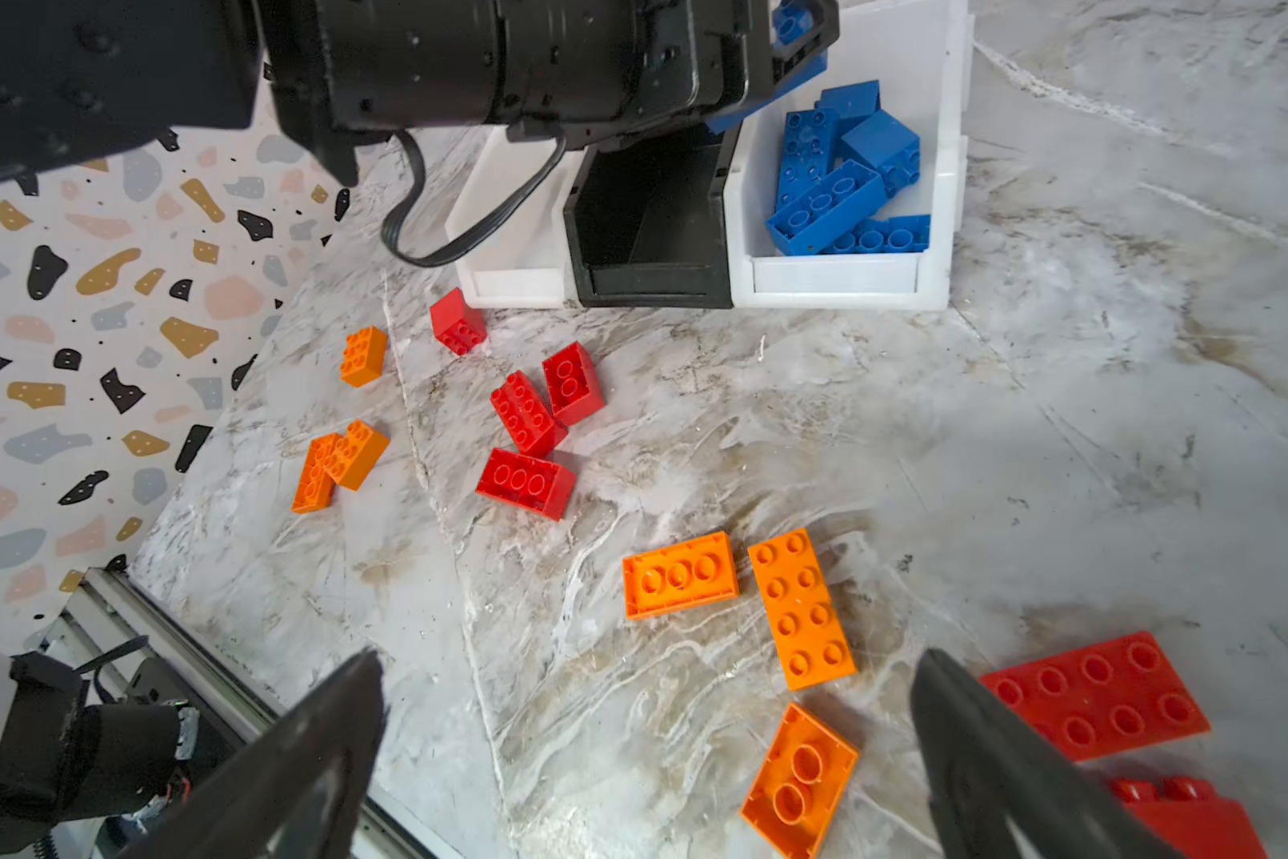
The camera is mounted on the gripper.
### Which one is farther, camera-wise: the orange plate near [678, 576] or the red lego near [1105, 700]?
The orange plate.

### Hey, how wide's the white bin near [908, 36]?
124 millimetres.

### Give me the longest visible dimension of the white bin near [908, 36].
186 millimetres.

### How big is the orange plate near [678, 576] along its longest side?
65 millimetres.

